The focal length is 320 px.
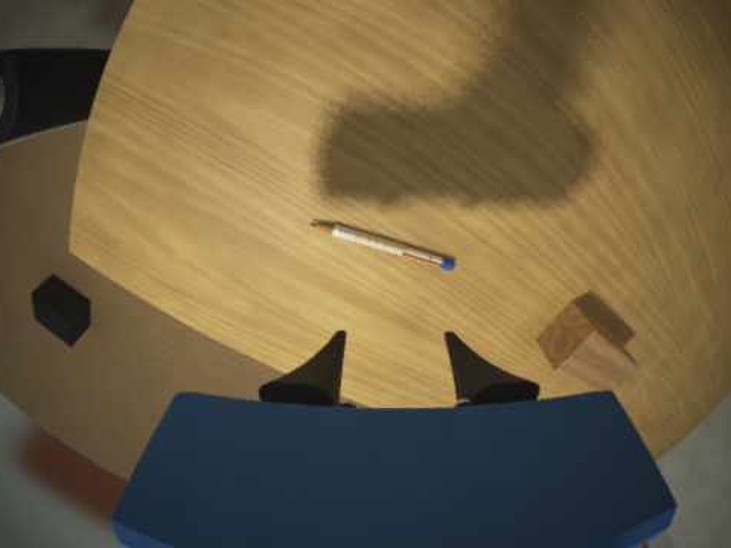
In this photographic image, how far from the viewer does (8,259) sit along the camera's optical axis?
1158 millimetres

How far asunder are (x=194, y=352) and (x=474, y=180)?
165.2cm

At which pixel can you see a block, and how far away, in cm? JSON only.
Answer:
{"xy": [587, 350], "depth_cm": 22.3}

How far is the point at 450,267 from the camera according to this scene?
0.223 meters

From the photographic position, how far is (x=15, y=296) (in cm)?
129.6

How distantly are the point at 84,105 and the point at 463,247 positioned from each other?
15.84 inches

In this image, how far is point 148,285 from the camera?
0.771 ft

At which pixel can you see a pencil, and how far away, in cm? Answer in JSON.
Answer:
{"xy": [387, 245], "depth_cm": 21.4}

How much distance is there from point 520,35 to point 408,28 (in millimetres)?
72

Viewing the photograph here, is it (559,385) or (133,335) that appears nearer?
(559,385)

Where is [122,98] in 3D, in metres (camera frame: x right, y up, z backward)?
(-0.171, 0.123, -0.159)

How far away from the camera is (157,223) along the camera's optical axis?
208mm

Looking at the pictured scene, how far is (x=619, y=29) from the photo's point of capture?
0.443 feet

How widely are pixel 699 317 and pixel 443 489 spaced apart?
0.501 meters

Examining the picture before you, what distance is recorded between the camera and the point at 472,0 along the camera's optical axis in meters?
0.140

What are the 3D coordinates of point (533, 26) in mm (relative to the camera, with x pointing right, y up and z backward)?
(107, 158, -145)

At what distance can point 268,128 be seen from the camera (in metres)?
0.181

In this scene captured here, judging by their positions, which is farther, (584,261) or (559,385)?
(559,385)

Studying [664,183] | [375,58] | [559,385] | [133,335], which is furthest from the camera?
[133,335]
